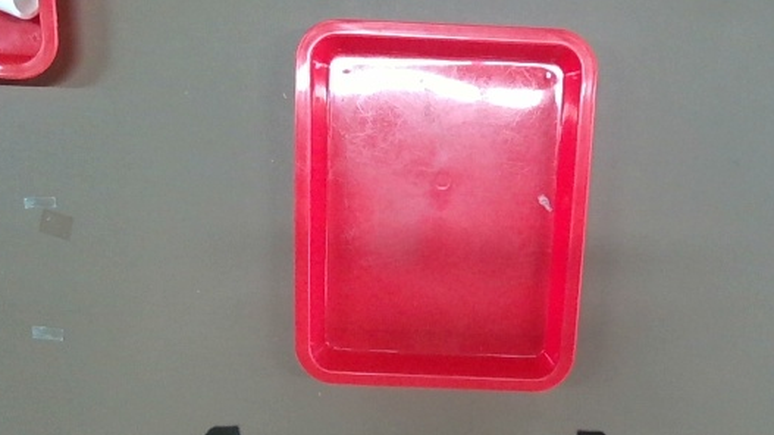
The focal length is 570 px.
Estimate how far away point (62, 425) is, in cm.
58.0
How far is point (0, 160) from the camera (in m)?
0.538
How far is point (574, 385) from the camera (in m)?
0.572
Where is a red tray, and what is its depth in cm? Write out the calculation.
Location: (442, 137)
Edge pixels: (433, 385), (448, 25)
Apparent size = √((448 − 433)² + (385 − 25)²) = 360 px
Physical size ≈ 32.9 cm
Distance = focal length × physical size ÷ apparent size = 570 × 32.9 ÷ 360 = 52.1 cm
